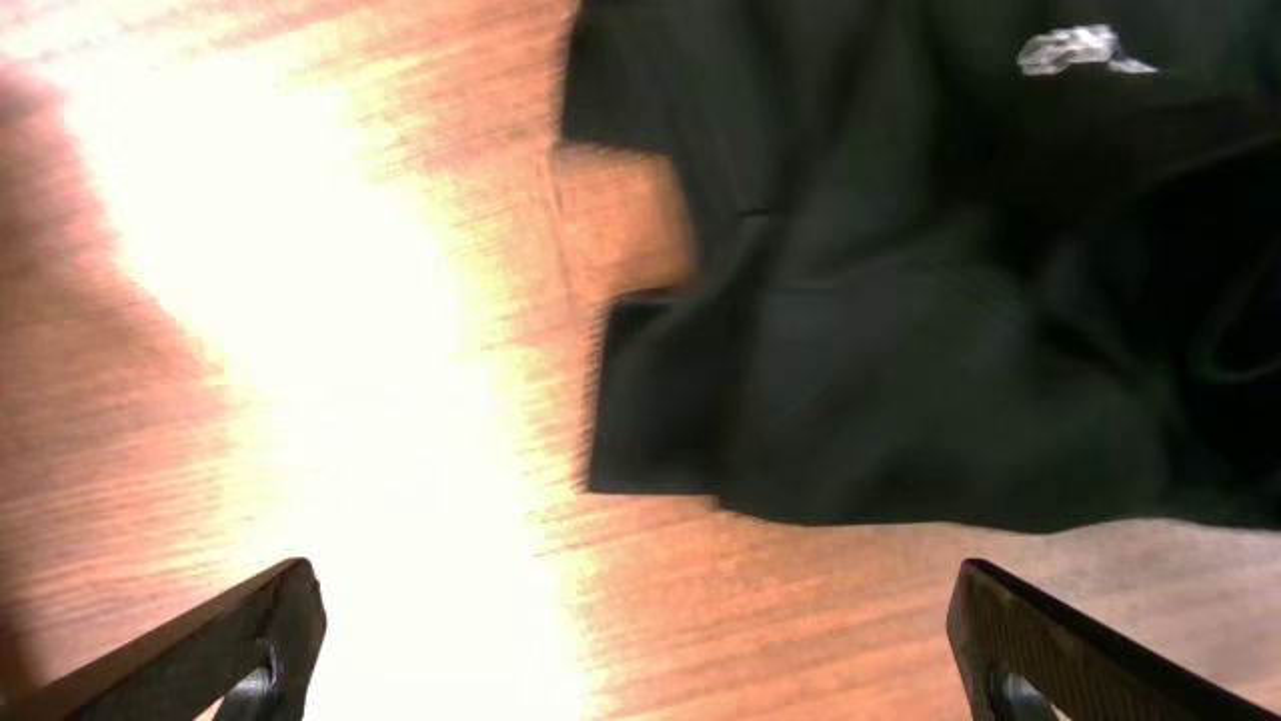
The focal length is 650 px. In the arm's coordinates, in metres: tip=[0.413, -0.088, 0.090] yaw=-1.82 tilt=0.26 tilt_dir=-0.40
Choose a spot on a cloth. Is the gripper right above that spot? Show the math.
Cloth: pixel (981, 177)
Going straight down, the gripper lands at: (624, 409)
Gap right in the image ≈ 0.103 m
Gap up in the image ≈ 0.070 m
Image right, in the arm's axes = (cos(yaw), sin(yaw)) = (cos(-1.82), sin(-1.82)) = (-0.247, -0.969)
Image up, in the arm's axes = (-sin(yaw), cos(yaw)) = (0.969, -0.247)
Move = gap right × image right + gap up × image up = 0.103 × (-0.247, -0.969) + 0.070 × (0.969, -0.247) = (0.042, -0.117) m
New position = tip + move = (0.413, -0.088) + (0.042, -0.117) = (0.455, -0.205) m
Length of the move = √(0.042² + (-0.117)²) = 0.124 m
Lined up (within 0.02 m)? 0.124 ≥ 0.02, so no
